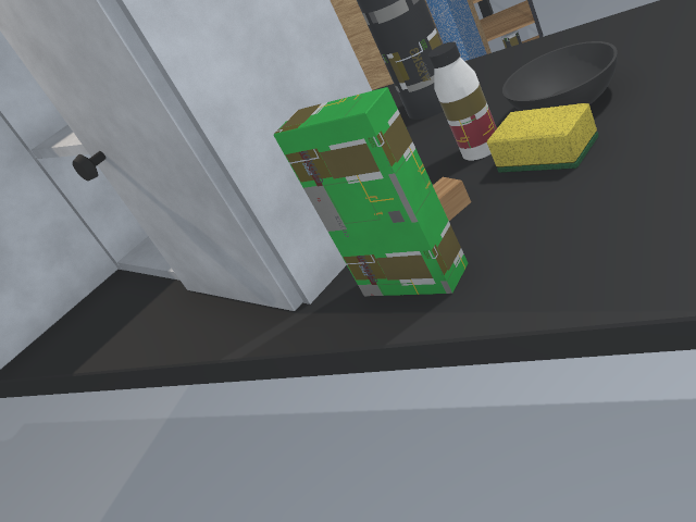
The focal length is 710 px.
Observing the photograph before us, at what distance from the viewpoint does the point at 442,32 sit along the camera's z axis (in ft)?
6.890

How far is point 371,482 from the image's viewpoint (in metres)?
1.434

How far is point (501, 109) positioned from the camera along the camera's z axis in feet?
2.752

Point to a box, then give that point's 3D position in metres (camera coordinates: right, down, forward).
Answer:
(373, 195), at (0.020, -0.052, 0.560)

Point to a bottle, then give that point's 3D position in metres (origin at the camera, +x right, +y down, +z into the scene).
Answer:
(462, 101), at (0.118, -0.164, 0.729)

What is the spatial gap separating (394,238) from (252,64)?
19.7 cm

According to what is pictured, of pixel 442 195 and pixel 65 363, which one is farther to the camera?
pixel 65 363

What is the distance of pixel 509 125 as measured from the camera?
2.322ft

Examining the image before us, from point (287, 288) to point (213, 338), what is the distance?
102 mm

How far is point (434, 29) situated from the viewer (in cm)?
88.1

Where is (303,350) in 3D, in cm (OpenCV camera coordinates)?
(-3.9, 7.9, 62.5)

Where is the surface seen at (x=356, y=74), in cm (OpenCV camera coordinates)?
(0.8, -18.4, 70.1)

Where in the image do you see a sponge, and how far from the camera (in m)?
(544, 138), 0.660 m

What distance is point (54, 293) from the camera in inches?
36.22

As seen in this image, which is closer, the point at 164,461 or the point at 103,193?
the point at 103,193

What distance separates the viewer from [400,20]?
851mm

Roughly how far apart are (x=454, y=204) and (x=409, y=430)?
0.912 metres

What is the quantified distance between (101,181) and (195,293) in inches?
9.68

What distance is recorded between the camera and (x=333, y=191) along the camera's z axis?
57.8 centimetres

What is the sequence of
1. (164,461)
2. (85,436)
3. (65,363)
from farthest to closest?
(85,436) > (164,461) > (65,363)
